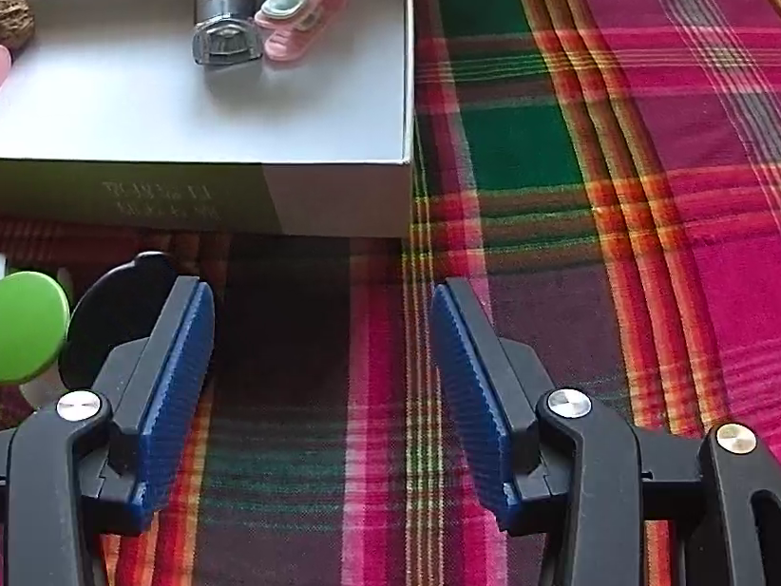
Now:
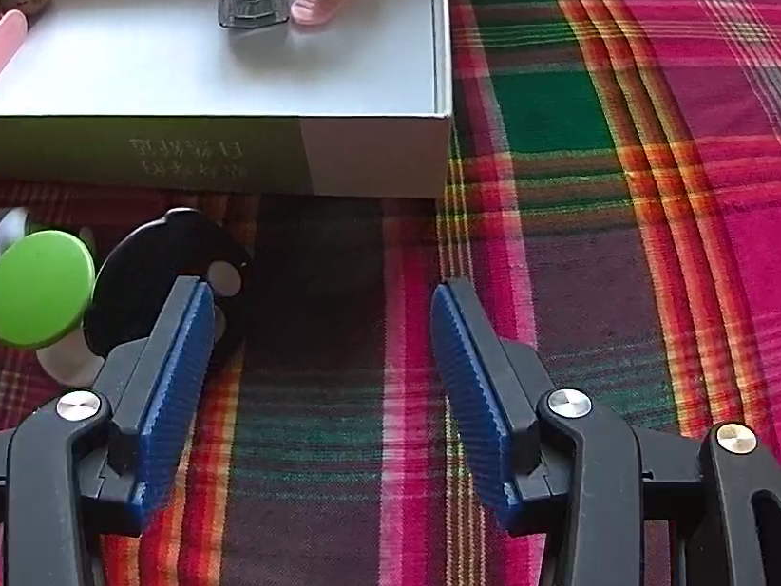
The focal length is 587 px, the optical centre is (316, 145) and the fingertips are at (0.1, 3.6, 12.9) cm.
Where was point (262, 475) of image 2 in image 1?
[230, 505]
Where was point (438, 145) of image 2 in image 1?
[401, 189]
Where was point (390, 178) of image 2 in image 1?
[355, 219]
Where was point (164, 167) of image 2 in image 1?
[138, 209]
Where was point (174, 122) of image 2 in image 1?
[144, 168]
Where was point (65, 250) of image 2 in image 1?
[42, 291]
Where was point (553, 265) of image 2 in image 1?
[517, 303]
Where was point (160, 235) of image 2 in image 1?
[131, 276]
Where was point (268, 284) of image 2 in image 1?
[239, 322]
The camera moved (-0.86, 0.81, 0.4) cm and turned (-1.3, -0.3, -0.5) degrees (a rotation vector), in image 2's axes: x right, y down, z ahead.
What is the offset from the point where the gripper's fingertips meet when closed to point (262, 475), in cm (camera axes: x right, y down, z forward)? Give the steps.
Match in image 1: (230, 505)
Lens distortion: too large to triangulate
Depth ≈ 12.3 cm
Right of the camera ≈ -1.3 cm
Down from the camera ≈ 7.8 cm
From the fingertips = (right, down, depth) − fingertips = (-1.3, 7.8, 12.3) − (0.1, 3.6, 12.9) = (-1.4, 4.2, -0.6) cm
If I closed now, would that point be between the fingertips? no
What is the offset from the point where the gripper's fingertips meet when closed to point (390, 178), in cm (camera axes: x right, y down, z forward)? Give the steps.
Match in image 1: (355, 219)
Lens distortion: small
Corrected for the turn = (355, 219) rotated by (1.3, 0.3, 0.5) degrees = (357, 206)
Parallax in x = 357 − 390 = -33 px
Pixels from centre = 357 − 316 = 41 px
Depth = (focal length × move right − pixels from centre × move ahead) / parallax = (587 × (-0.86) − 41 × 0.4) / (-33) = (-504.82 − 16.4) / (-33) = -521.22 / (-33) = 15.8 cm
Right of the camera = (x − centre x) × depth / focal length = (390 − 316) × 15.8 / 587 = 2.0 cm
Down from the camera = (y − centre y) × depth / focal length = (178 − 145) × 15.8 / 587 = 0.9 cm
From the fingertips = (right, down, depth) − fingertips = (2.0, 0.9, 15.8) − (0.1, 3.6, 12.9) = (1.9, -2.7, 2.9) cm
If I closed now, would that point be between the fingertips? no
